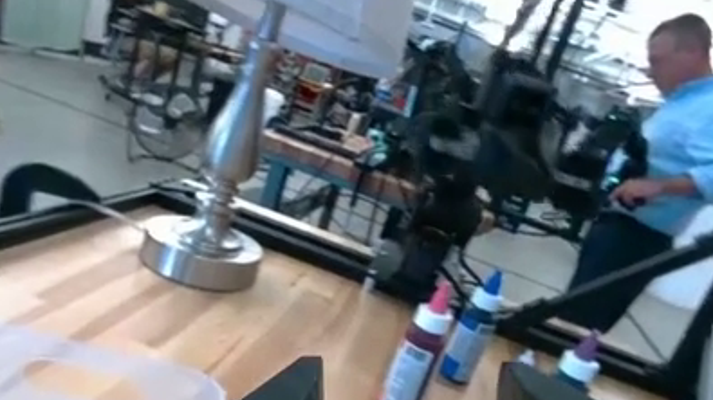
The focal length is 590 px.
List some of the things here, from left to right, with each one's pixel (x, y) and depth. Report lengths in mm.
1. blue glue bottle: [473, 332], 573 mm
2. blue glue bottle: [578, 366], 470 mm

